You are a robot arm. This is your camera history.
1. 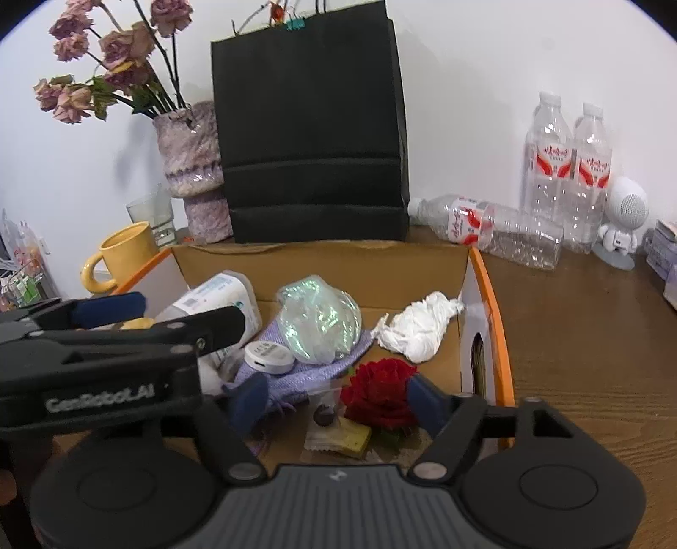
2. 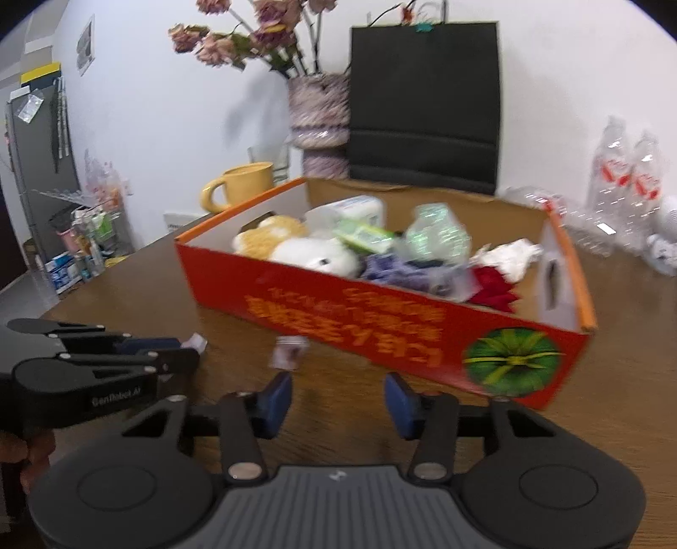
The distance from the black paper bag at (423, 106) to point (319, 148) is two hundred fifteen millimetres.
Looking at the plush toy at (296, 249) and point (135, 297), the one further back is point (135, 297).
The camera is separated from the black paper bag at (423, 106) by four hundred one millimetres.
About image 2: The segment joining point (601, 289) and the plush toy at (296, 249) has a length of three hundred sixty millimetres.
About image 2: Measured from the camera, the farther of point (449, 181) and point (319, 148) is point (319, 148).
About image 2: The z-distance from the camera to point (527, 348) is one hundred fifty-one millimetres.
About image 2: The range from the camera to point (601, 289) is two hundred eighty-six millimetres.
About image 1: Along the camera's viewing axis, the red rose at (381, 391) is one hundred ninety millimetres out.
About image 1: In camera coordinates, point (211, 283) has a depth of two hundred fifty-four millimetres.
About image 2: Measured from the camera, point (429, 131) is four hundred nineteen millimetres away.
